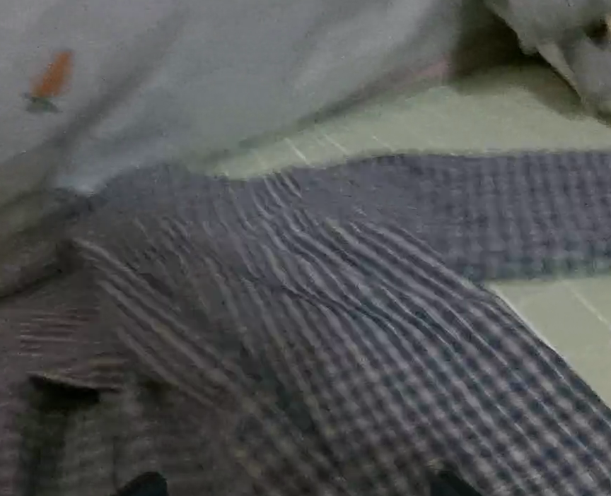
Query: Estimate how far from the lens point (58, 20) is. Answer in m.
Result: 0.395
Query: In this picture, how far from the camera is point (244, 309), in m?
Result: 0.309
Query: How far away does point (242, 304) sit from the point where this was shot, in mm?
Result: 313
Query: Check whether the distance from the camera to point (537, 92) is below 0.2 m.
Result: no
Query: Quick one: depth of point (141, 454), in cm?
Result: 23.4
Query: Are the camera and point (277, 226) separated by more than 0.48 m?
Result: no
